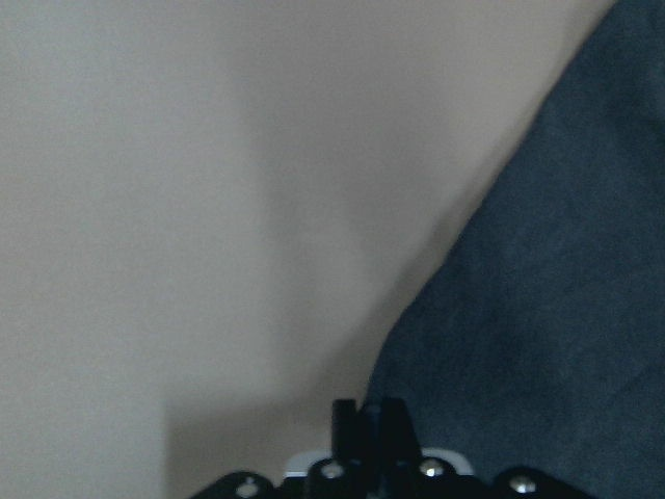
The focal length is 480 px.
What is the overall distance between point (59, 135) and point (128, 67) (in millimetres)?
37

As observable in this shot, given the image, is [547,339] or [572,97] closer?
[547,339]

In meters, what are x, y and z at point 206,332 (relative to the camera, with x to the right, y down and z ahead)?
(-0.046, 0.029, 0.175)

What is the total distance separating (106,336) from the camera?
6.67 inches

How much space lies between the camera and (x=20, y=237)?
0.164 metres

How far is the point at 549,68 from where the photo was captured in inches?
8.43

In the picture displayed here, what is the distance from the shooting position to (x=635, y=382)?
20.3cm

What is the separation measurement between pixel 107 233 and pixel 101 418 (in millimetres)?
64

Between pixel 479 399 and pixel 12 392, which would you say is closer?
pixel 12 392

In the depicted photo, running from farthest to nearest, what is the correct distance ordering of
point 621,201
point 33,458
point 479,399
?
1. point 621,201
2. point 479,399
3. point 33,458

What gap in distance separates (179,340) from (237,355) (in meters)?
0.021

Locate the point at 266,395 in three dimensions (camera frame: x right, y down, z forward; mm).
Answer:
(-24, 52, 177)

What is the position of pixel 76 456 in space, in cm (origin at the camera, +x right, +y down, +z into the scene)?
(-8.7, 6.9, 16.3)

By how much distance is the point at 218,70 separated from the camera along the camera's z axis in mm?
186

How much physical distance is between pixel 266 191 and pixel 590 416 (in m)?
0.158

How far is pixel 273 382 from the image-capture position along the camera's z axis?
17.8 centimetres

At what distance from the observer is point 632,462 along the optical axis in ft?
0.648

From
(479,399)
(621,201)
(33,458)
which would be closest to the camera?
(33,458)

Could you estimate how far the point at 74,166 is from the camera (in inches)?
6.76

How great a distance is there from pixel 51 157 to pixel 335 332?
12.0cm

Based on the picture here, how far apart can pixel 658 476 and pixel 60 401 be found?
234 mm

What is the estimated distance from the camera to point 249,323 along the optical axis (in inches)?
7.00
